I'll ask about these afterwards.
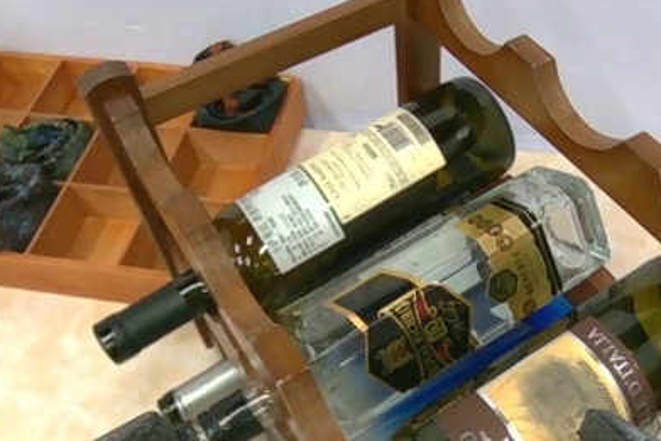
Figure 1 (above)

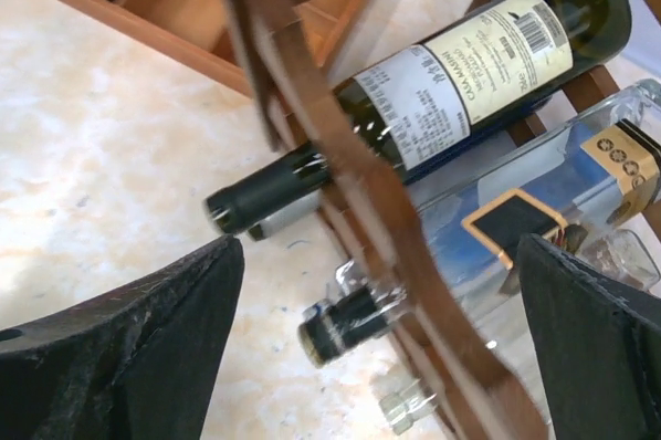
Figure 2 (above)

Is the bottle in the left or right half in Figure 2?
Right.
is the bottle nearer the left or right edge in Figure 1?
Right.
